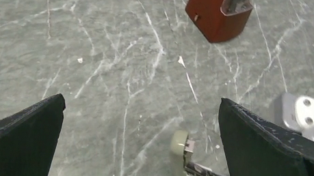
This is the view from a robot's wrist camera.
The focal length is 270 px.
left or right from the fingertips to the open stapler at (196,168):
right
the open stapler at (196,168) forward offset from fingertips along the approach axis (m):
0.054
